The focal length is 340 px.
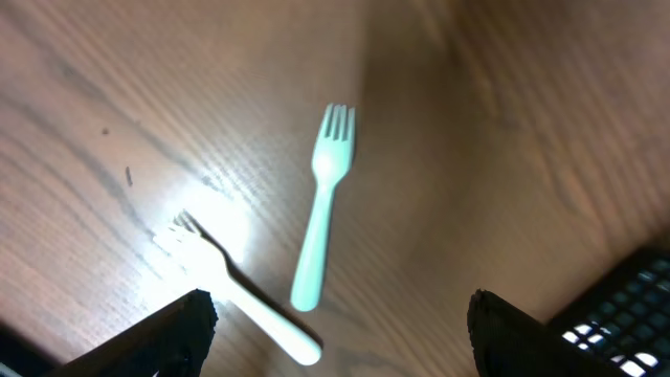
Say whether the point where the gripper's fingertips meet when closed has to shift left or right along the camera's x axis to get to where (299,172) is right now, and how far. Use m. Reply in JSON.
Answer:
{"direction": "left", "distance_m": 0.026}

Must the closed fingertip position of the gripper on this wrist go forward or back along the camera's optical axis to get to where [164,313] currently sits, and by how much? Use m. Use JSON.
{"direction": "back", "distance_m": 0.019}

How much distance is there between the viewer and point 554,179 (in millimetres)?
258

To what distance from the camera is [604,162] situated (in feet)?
0.845

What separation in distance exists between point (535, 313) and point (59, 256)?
0.381 m

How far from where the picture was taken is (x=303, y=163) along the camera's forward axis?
24.5 centimetres

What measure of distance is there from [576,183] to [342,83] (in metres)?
0.195

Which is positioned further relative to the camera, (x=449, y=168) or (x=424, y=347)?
(x=424, y=347)

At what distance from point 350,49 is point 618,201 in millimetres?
240

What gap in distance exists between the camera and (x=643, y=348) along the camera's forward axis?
0.735 feet

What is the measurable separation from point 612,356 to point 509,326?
0.787ft

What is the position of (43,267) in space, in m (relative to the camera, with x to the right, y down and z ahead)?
(-0.221, 0.059, 0.253)

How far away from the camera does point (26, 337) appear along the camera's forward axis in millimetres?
266

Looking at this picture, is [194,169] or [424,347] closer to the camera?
[194,169]

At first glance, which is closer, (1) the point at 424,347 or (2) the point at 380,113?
(2) the point at 380,113

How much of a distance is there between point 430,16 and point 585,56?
11.6 centimetres

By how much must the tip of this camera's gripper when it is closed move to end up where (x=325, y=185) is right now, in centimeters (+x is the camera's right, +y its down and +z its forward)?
(-0.8, -3.6, 15.2)

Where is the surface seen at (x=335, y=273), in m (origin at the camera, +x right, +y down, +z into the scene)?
(-0.002, 0.066, 0.267)

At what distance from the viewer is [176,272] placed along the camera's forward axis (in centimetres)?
25.9

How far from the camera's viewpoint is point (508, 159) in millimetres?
253

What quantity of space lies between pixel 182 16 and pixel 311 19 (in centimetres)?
8.3

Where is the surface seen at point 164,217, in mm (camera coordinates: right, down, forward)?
(-127, 21, 249)

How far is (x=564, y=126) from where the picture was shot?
0.249 m

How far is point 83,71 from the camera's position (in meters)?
0.223

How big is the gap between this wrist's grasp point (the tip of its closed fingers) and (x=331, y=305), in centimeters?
18.7
